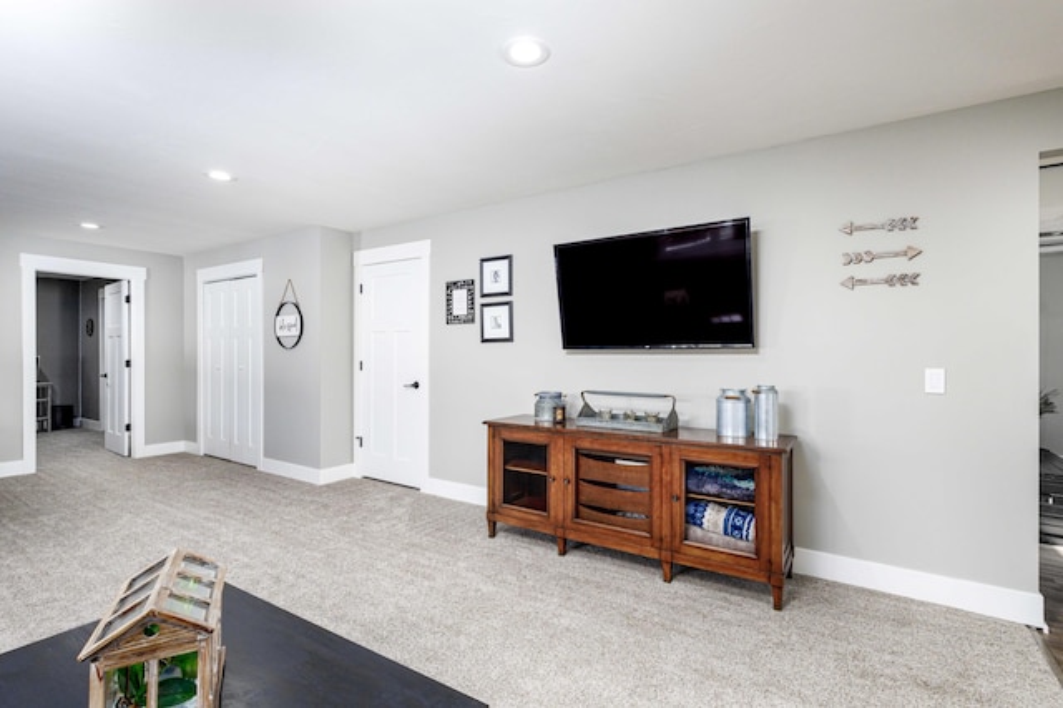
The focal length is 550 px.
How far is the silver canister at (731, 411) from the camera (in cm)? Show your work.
Opposite edges: (733, 388), (733, 440)
True span ≈ 27.1 cm
Span in the image = 440 - 388 = 52 px
Depth = focal length × true span / span in the image = 550 × 27.1 / 52 = 286.6 cm
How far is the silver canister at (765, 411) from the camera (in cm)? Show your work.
Opposite edges: (765, 384), (767, 444)
True span ≈ 30.7 cm
Span in the image = √((767 - 765)² + (444 - 384)²) = 60 px
Depth = focal length × true span / span in the image = 550 × 30.7 / 60 = 281.4 cm
